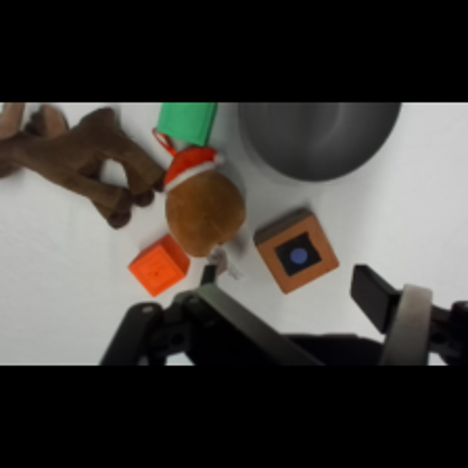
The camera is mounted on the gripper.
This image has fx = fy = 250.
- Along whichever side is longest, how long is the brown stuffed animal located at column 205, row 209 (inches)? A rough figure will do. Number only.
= 5
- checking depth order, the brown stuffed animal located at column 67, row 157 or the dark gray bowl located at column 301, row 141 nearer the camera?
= brown stuffed animal
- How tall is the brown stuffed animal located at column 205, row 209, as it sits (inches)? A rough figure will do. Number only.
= 3
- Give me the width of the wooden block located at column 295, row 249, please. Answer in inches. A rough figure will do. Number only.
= 3
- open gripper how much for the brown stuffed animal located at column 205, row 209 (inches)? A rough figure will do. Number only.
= 3
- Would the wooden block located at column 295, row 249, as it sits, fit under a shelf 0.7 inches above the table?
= no
